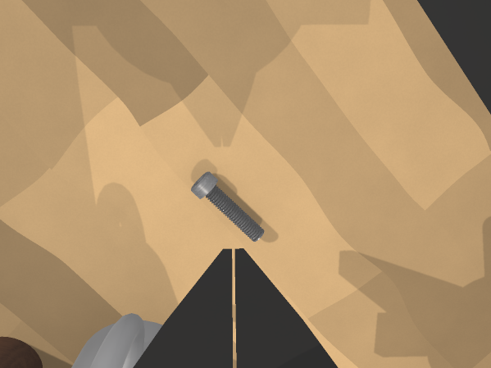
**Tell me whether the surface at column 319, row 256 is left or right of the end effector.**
Right, judging by the image.

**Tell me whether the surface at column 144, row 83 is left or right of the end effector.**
Left, judging by the image.

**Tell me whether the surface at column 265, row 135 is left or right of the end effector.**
Right, judging by the image.

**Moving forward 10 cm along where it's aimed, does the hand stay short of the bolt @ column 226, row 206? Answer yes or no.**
no

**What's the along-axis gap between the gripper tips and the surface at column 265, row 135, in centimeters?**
Something like 5.7 cm.

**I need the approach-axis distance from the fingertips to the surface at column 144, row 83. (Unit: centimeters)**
Roughly 5.6 cm.

